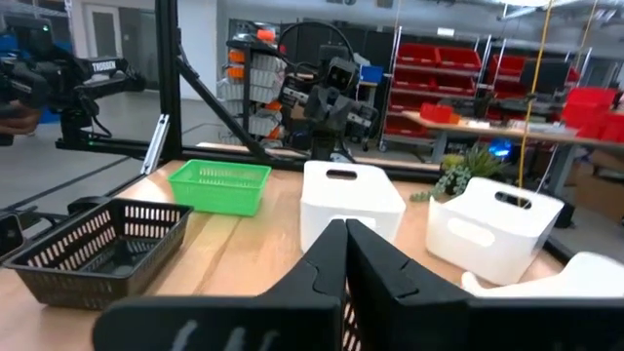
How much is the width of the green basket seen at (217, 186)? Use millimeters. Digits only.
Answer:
142
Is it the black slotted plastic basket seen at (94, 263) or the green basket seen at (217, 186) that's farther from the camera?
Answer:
green basket
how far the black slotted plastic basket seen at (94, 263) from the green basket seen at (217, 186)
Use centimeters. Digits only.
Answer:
18.3
